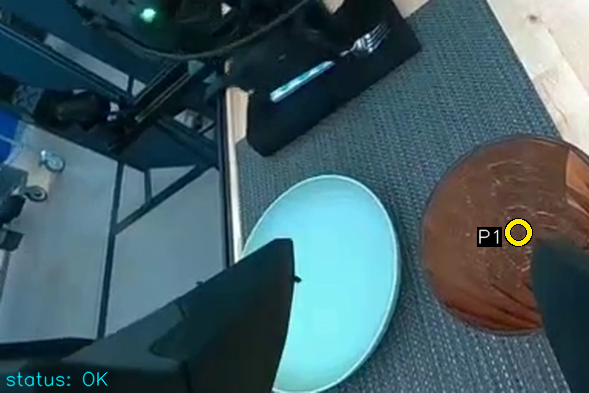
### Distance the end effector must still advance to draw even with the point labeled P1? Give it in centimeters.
9.2 centimeters

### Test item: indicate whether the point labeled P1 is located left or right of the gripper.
right

